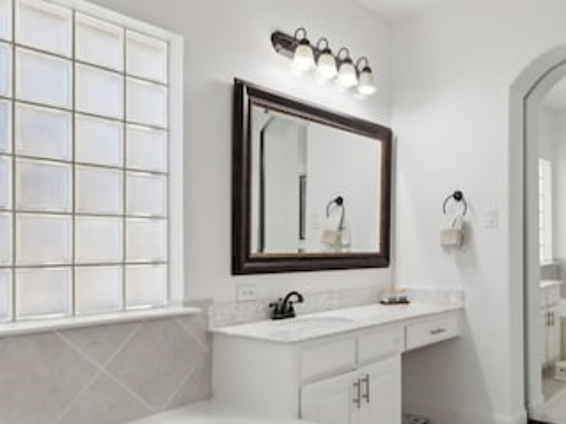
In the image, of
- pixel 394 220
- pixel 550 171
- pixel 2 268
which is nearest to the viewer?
pixel 2 268

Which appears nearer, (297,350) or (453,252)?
(297,350)

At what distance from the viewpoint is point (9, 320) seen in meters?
2.13

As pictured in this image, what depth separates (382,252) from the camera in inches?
134

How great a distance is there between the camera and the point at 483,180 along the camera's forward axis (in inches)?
121

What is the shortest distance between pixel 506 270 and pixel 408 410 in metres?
1.19

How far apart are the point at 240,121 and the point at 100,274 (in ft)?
3.04

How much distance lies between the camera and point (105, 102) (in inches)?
95.5

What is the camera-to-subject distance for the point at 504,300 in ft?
9.66

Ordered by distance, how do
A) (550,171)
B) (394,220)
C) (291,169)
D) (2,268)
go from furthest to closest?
1. (550,171)
2. (394,220)
3. (291,169)
4. (2,268)

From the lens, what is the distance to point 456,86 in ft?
10.7

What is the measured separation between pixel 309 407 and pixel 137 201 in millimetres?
1164

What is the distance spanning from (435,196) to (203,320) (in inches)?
65.8

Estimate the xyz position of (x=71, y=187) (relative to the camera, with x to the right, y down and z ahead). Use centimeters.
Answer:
(-80, -9, 231)

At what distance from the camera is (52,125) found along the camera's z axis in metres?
2.27

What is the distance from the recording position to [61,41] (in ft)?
7.62

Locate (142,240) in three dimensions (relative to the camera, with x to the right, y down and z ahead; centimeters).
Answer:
(-59, 13, 251)

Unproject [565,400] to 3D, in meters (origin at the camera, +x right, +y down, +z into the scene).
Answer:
(1.97, 1.32, 3.36)

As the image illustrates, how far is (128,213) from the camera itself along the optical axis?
246 centimetres

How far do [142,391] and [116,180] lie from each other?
89 cm

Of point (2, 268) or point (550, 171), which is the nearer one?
point (2, 268)

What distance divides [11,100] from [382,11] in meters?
2.27

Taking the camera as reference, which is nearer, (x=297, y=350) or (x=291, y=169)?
(x=297, y=350)
